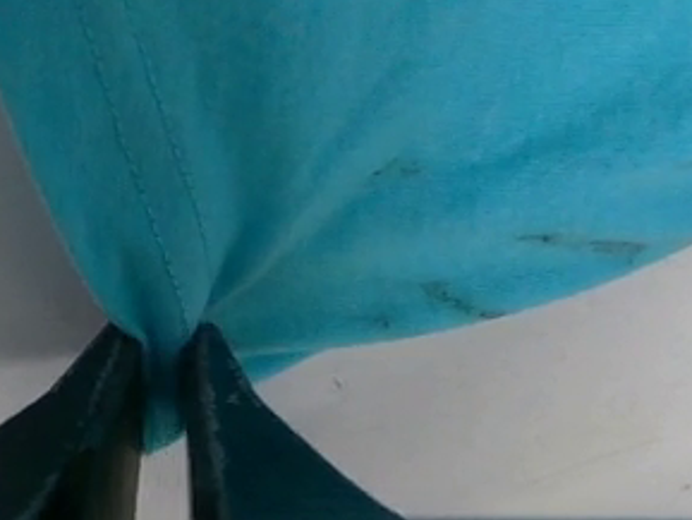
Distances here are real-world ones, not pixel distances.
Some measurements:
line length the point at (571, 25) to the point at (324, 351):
6.6 centimetres
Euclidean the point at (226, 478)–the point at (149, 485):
9.3 centimetres
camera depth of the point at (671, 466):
22.8 centimetres
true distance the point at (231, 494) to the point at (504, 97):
8.2 centimetres
